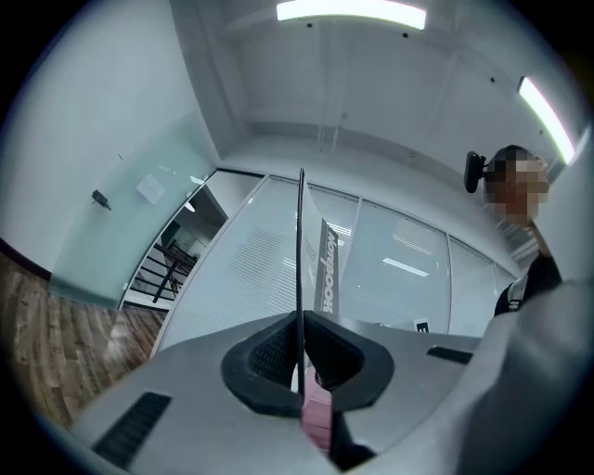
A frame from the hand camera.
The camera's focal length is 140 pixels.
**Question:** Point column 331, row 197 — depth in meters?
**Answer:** 1.34

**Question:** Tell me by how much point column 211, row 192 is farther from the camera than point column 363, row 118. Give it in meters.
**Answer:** 0.69

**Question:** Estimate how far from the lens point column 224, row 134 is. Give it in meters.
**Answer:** 1.64

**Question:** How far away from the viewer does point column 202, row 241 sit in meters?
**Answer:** 4.51

